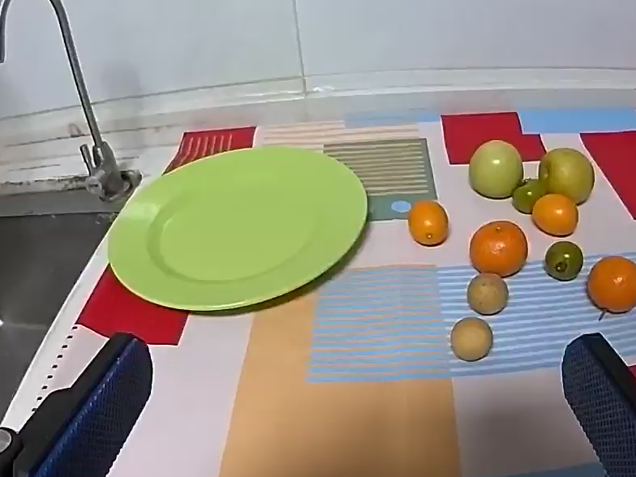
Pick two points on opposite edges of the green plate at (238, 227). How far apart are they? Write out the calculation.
Physical size ≈ 21.7 cm
Opposite edges: (110, 267), (364, 189)
Size in the image = √((364 - 110)² + (267 - 189)²) = 266 px
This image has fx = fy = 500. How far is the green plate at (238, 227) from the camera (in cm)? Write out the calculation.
Distance from the camera = focal length · physical size / size in the image = 500 · 21.7 / 266 = 40.8 cm
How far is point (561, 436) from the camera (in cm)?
23.4
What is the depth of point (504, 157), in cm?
41.1
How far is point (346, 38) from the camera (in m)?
0.517
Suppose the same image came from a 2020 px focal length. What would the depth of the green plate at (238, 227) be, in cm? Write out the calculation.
Distance from the camera = focal length · physical size / size in the image = 2020 · 21.7 / 266 = 164.8 cm
